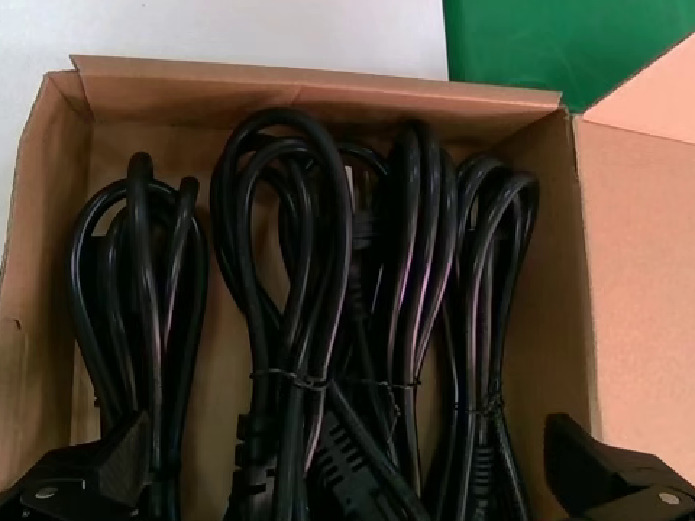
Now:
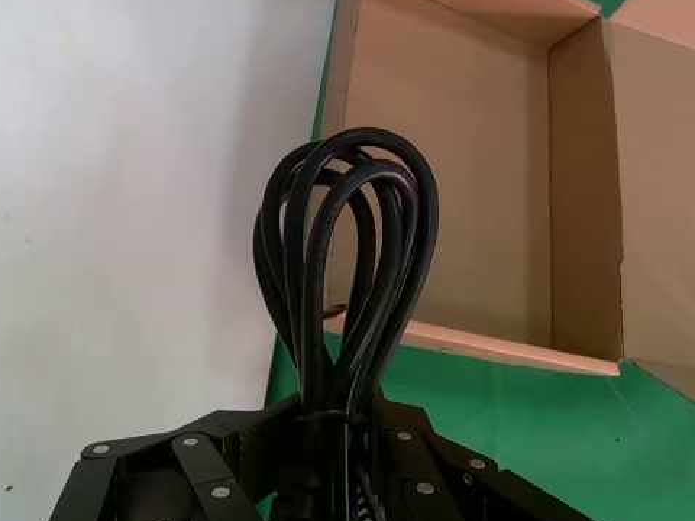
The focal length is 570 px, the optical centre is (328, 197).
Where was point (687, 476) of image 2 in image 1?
out of view
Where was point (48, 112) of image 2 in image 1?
out of view
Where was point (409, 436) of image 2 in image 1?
on the gripper
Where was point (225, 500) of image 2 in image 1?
on the gripper
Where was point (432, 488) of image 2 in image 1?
on the gripper
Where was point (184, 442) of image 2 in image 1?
on the gripper
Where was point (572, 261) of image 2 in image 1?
out of view
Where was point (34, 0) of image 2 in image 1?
out of view
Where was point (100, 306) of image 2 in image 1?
out of view
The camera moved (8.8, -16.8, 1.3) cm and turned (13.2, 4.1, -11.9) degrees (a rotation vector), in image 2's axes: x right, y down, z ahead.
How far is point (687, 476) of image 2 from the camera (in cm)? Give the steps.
Same point in image 1: out of view, so can't triangulate
Estimated depth ≈ 37.2 cm
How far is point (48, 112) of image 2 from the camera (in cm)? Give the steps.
Same point in image 1: out of view, so can't triangulate
Estimated depth ≈ 29.4 cm
